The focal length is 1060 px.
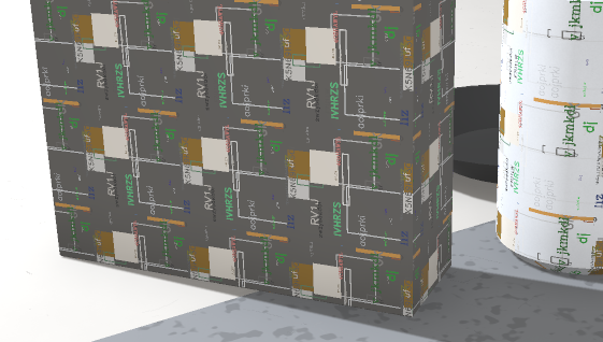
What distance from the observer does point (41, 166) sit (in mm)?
692

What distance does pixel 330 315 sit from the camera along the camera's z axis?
0.48 meters

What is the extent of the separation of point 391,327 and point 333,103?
0.10 m

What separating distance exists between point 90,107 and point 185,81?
0.06 metres

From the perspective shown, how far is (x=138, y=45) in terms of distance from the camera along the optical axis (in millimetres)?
490

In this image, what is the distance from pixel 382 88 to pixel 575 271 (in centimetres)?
14.4

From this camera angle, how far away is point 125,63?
497 millimetres

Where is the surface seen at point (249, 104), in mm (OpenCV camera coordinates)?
(-23, -30, 475)

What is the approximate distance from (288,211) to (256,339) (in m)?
0.06

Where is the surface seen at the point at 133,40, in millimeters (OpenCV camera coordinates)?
(-77, -60, 490)

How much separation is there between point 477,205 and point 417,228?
0.14 meters

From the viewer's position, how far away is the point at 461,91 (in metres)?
0.75

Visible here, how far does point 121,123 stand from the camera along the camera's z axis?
0.51 m

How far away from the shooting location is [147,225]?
522mm

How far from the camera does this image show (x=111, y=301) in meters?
0.50

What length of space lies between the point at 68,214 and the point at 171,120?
0.09m

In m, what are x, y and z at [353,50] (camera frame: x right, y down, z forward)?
(0.022, -0.051, 0.445)

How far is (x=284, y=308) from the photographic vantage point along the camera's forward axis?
0.49 metres
